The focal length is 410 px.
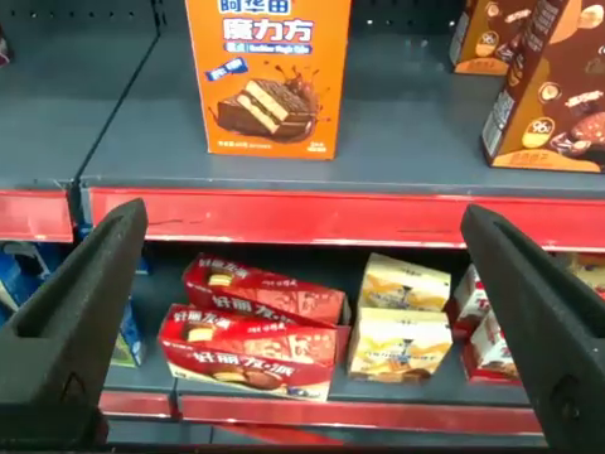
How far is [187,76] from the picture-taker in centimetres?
42.4

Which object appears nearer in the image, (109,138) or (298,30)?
(298,30)

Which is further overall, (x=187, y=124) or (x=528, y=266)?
(x=187, y=124)

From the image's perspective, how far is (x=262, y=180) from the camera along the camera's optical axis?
325 mm

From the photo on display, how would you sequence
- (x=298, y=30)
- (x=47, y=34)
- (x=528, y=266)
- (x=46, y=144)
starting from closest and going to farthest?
(x=528, y=266) → (x=298, y=30) → (x=46, y=144) → (x=47, y=34)

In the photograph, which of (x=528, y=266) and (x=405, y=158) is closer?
(x=528, y=266)

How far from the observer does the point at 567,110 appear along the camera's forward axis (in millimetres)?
308

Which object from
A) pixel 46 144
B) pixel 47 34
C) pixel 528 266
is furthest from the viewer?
pixel 47 34

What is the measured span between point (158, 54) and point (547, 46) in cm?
37.6

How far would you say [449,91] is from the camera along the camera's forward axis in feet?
1.382

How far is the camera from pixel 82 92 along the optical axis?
395 millimetres

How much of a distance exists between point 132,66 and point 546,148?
40.1 centimetres

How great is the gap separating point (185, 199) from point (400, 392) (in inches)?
15.89

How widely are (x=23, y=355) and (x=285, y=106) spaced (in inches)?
10.75

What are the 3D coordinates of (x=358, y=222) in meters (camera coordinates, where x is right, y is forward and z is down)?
(0.047, 0.354, -0.004)

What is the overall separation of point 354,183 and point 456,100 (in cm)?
16.3

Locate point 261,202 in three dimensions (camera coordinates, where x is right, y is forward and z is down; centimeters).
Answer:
(-3.4, 33.5, -2.0)

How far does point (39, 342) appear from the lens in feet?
0.232

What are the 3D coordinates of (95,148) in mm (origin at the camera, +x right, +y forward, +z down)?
(-181, 346, -68)

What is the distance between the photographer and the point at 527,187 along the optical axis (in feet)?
1.098

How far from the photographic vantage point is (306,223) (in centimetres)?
35.2

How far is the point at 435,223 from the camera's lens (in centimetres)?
35.6

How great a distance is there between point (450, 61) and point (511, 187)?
0.203 meters
